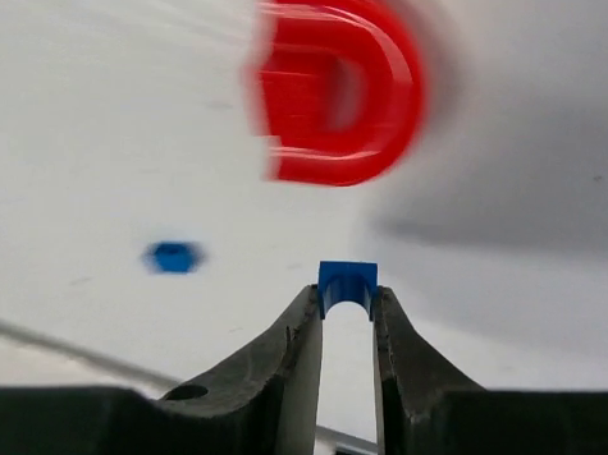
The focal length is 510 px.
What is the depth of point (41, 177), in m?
0.18
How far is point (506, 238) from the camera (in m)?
0.16
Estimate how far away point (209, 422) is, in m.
0.04
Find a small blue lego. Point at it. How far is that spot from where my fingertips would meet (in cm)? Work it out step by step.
Where the fingertips would meet: pixel (347, 297), depth: about 14.9 cm
Small blue lego: pixel (347, 281), depth: about 13.8 cm
Forward = object depth - fingertip depth = 13.8 - 14.9 = -1.1 cm
Right of the fingertips: about 0.0 cm
Down from the fingertips: about -0.6 cm
Straight-line distance = sqrt(forward^2 + right^2 + down^2) = sqrt((-1.1)^2 + 0.0^2 + (-0.6)^2) = 1.3 cm
